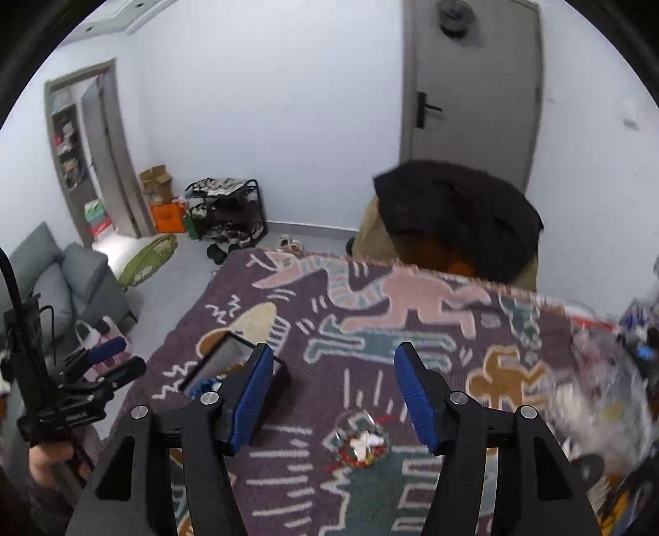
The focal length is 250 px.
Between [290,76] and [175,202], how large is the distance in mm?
1549

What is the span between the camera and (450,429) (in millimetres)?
67

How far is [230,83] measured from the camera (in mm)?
1262

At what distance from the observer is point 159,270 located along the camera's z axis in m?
1.755

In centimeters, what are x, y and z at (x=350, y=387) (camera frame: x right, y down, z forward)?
(2.4, 14.3, 33.0)

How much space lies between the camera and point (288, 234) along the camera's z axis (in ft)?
6.612

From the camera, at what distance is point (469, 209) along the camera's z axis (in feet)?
1.840

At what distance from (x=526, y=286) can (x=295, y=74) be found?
1.644 metres

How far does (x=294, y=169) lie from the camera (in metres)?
1.648

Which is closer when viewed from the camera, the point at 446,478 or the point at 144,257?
the point at 446,478

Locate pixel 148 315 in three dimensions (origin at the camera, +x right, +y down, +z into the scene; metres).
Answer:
(-1.256, 0.217, 1.386)

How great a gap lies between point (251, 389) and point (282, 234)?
200.8 centimetres

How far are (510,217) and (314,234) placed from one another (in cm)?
158.6

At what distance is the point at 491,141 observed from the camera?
114.2 centimetres

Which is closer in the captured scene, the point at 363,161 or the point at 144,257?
the point at 363,161

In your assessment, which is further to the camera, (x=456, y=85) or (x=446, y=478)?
(x=456, y=85)

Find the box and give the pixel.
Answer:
(277,373)

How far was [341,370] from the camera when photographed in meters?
0.353
